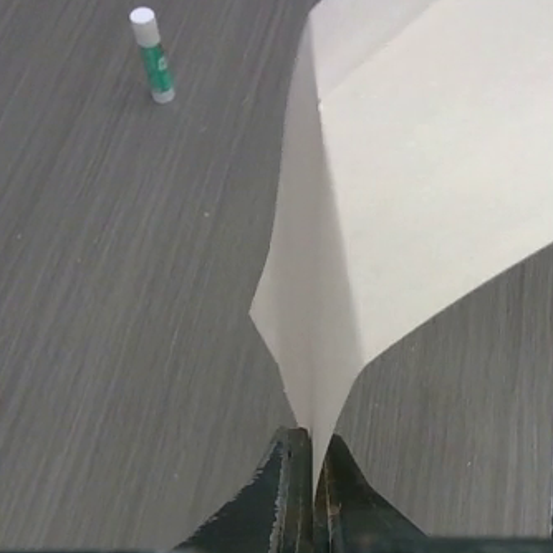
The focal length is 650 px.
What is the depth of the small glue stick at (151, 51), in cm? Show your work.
Physical size ≈ 8.2 cm
Endpoints: (139, 7), (165, 101)
Size in pixels = √((165 − 139)² + (101 − 7)²) = 98 px
Depth = focal length × physical size / size in pixels = 650 × 8.2 / 98 = 54.4 cm
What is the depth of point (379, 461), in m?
0.441
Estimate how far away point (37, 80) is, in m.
0.605
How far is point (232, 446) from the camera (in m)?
0.445
